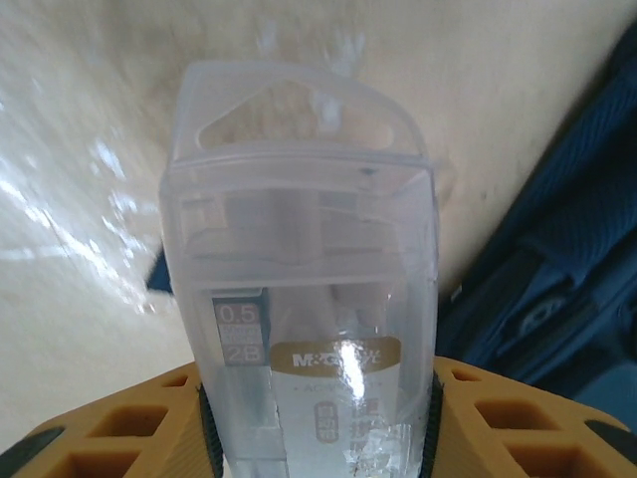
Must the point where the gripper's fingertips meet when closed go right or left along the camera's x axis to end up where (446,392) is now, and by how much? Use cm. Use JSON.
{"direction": "right", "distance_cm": 2.4}

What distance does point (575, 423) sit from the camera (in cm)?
6.2

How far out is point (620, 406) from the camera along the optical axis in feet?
0.78

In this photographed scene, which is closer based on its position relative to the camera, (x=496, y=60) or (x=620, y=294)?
(x=496, y=60)

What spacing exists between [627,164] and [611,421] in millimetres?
166

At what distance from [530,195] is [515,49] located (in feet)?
0.27

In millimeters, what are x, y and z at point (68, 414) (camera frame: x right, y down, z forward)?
(-44, 32, 68)

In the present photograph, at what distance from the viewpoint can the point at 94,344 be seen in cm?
15.5

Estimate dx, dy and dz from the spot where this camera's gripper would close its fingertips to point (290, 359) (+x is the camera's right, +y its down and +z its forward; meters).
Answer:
(-0.005, -0.013, -0.026)

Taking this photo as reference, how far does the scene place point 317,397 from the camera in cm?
7.0

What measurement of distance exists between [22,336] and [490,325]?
0.665 ft

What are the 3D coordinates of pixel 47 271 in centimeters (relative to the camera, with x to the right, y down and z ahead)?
(-9.1, 1.2, 13.1)

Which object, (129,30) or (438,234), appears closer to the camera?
(129,30)

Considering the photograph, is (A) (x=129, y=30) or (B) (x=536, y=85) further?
(B) (x=536, y=85)

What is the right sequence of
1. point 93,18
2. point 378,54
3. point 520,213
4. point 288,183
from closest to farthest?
point 288,183 < point 93,18 < point 378,54 < point 520,213

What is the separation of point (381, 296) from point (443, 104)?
0.12m

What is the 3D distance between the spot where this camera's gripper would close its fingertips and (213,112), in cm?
8.6

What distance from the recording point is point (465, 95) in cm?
16.3

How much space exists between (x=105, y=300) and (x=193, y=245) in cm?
10.2

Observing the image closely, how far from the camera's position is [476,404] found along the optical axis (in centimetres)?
7.0

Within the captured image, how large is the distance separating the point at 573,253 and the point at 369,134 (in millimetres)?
115

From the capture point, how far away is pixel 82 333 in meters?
0.15

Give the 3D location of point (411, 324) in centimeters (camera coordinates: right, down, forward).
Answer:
(1.7, 1.6, 7.0)

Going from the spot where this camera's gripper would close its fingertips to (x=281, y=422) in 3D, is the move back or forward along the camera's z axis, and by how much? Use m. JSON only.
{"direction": "back", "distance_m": 0.021}

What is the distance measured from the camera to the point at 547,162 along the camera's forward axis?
20.1 centimetres

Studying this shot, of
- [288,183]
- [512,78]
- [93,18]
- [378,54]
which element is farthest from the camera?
[512,78]

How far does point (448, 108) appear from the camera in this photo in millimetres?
164
